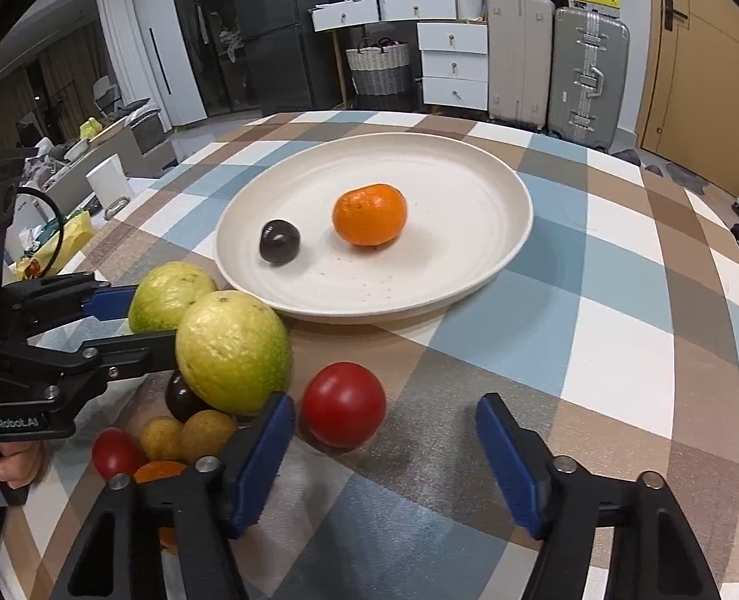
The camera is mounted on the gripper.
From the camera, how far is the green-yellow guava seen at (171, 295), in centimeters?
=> The depth is 13cm.
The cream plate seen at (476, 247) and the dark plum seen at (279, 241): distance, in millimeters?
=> I'd say 112mm.
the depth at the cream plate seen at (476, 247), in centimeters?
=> Roughly 18cm from the viewpoint.
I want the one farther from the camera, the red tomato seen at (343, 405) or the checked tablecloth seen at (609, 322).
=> The checked tablecloth is the farther one.
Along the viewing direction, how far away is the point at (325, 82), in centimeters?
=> 173cm.
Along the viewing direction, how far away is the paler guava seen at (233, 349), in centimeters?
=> 11cm, roughly.
